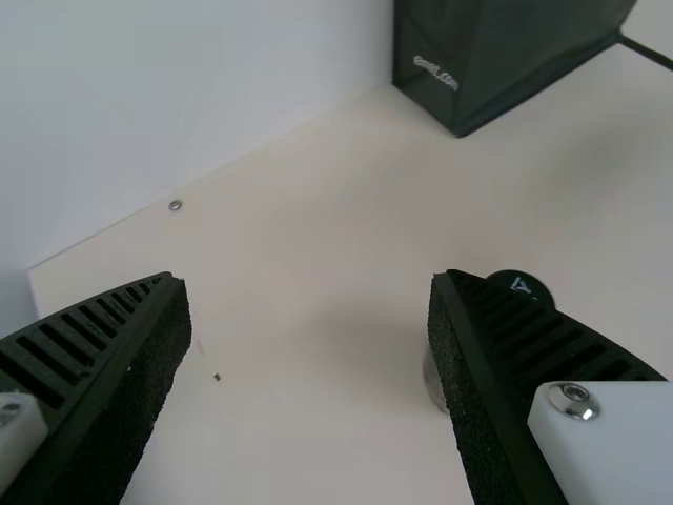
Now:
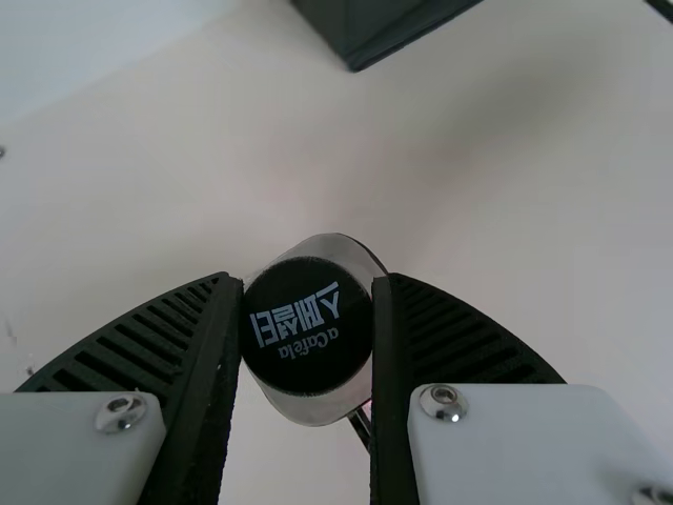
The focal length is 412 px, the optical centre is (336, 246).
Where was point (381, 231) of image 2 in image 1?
[504, 256]
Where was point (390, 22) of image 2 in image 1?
[489, 99]
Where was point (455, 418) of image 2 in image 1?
on the gripper
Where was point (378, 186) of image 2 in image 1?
[495, 221]
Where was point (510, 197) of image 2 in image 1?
[608, 226]
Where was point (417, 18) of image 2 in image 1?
[508, 96]
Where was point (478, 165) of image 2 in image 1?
[576, 203]
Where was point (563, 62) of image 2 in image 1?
[629, 124]
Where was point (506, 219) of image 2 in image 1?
[609, 243]
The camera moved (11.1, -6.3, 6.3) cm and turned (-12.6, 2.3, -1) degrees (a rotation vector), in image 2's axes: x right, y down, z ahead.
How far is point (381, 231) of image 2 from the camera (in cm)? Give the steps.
Match in image 1: (504, 256)
Lens distortion: small
With the camera's turn undone = (504, 256) rotated by (12.6, -2.3, 1) degrees = (488, 168)
Parallax in x = 488 - 381 = 107 px
Pixels from centre = 488 - 336 = 152 px
Depth = (focal length · move right - pixels from centre · move ahead) / parallax = (412 · 11.1 - 152 · 6.3) / 107 = (4573.2 - 957.6) / 107 = 3615.6 / 107 = 33.8 cm
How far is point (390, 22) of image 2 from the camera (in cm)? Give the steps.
Match in image 1: (489, 99)
Lens distortion: small
With the camera's turn undone = (489, 99) rotated by (12.6, -2.3, 1) degrees = (490, -8)
Parallax in x = 490 - 390 = 100 px
Pixels from centre = 490 - 336 = 154 px
Depth = (focal length · move right - pixels from centre · move ahead) / parallax = (412 · 11.1 - 154 · 6.3) / 100 = (4573.2 - 970.2) / 100 = 3603 / 100 = 36.0 cm
